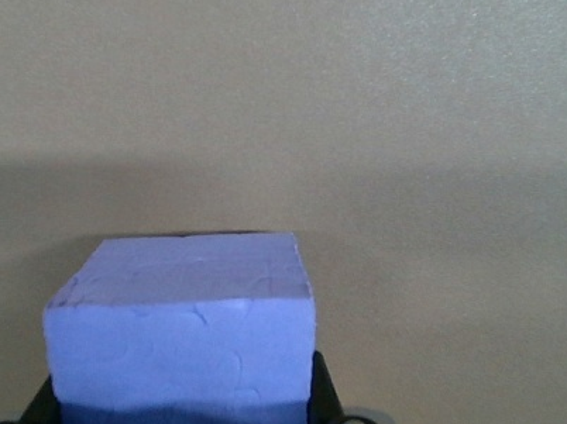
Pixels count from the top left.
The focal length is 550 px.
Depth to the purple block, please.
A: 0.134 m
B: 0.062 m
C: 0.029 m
A

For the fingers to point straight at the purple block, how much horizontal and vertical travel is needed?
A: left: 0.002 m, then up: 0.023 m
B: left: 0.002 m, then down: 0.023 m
A

